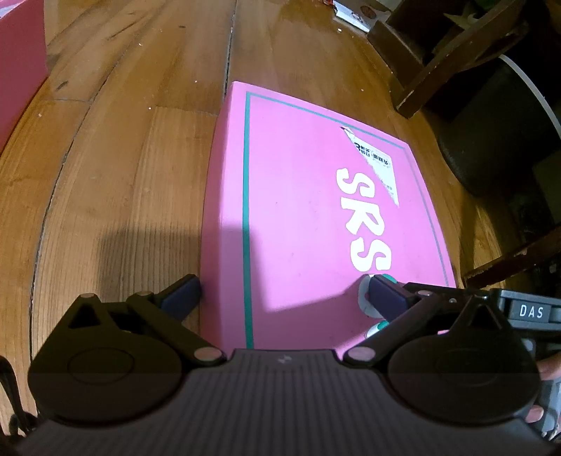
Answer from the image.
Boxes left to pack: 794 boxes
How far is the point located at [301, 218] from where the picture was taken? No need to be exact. 15 centimetres
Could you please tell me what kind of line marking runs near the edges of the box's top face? A thin teal-green line runs near the edges of the top face.
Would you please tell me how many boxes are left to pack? 794 boxes
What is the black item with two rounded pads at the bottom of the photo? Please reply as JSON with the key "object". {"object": "gripper"}
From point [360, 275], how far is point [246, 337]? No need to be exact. 8 centimetres
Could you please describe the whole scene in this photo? A pink box with white lettering lies on a worn wooden plank floor, with a black gripper reaching toward it from the bottom of the view. Part of another pink object shows at the upper left, and dark wooden pieces and a dark rounded object are at the right. Part of a hand is visible at the right edge, next to a device marked "intel".
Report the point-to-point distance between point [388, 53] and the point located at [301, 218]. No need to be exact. 67 centimetres
